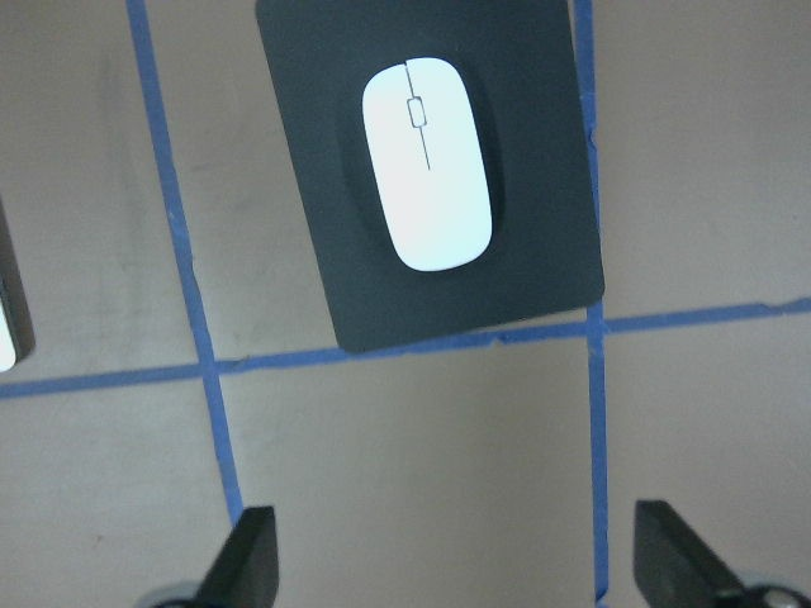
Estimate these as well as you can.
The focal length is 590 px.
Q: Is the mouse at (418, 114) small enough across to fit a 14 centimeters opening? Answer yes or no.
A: yes
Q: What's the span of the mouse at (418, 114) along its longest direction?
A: My estimate is 11.3 centimeters.
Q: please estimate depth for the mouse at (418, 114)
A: Roughly 31.1 centimeters.
